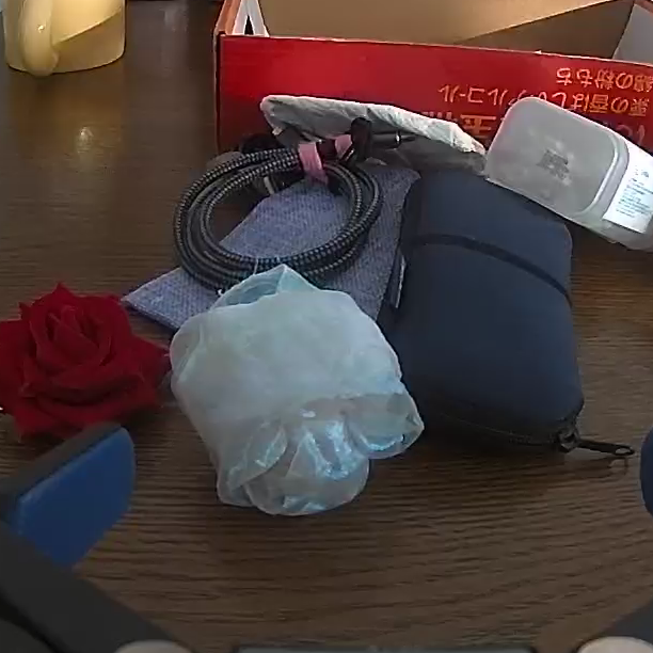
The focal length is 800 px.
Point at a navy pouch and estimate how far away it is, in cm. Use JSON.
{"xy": [486, 317], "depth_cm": 26.4}
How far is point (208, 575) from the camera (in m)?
0.200
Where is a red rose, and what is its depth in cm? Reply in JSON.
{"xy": [69, 360], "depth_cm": 22.7}
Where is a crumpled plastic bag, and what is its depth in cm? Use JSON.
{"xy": [288, 386], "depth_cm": 20.7}
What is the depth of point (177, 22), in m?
0.692
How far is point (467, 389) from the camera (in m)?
0.243
